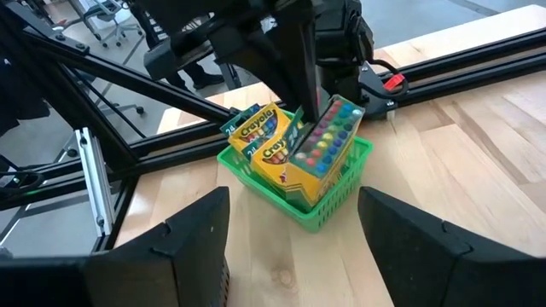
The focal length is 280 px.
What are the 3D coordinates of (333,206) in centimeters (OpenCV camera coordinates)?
(6.7, 5.9, 29.8)

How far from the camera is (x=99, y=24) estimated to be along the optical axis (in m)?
4.298

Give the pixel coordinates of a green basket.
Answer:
[294, 212]

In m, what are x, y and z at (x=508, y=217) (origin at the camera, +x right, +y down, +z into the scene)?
(0.221, 0.061, 0.255)

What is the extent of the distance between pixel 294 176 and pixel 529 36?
444 mm

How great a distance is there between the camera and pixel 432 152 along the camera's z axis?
331mm

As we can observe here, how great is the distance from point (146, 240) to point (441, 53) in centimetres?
54.9

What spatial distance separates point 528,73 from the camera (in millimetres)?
379

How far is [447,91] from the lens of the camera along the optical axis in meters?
0.390

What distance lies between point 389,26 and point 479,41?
2.299m

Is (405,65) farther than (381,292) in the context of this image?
Yes

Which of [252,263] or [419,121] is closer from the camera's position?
[252,263]

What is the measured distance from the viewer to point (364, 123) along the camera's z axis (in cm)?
39.8

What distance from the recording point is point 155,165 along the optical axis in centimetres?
44.2

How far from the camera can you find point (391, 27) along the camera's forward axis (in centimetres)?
242.3

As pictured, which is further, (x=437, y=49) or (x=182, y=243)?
(x=437, y=49)

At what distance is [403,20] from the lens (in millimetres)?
2462

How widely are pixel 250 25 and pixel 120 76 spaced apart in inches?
9.62
